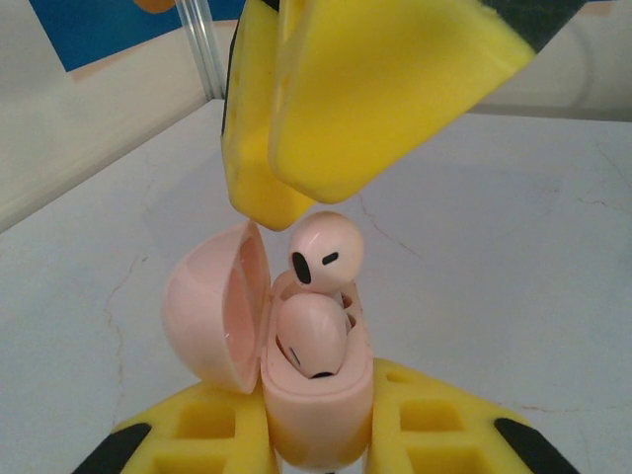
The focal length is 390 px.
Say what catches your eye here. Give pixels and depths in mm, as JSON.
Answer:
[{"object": "pink charging case", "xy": [318, 405], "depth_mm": 61}]

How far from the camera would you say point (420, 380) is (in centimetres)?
7.4

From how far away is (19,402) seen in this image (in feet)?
0.938

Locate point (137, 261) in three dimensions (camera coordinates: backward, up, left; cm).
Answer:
(-39.8, -2.6, 18.4)

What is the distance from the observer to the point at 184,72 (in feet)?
2.391

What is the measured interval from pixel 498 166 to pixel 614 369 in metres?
0.260

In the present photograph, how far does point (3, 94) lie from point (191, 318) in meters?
0.591

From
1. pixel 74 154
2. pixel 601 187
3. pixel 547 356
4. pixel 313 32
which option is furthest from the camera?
pixel 74 154

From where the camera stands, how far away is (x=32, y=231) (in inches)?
18.44

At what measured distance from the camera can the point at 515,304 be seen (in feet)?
0.968

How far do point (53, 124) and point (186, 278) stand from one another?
1.989 ft

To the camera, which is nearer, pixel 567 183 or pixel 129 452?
pixel 129 452

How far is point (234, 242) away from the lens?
0.256 ft

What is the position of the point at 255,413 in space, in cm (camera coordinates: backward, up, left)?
(-6.6, -3.0, 1.0)

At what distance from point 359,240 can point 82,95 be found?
0.640 m

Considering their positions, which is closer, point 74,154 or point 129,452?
point 129,452

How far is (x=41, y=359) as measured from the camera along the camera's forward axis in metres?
0.314

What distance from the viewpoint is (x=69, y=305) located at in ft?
1.177
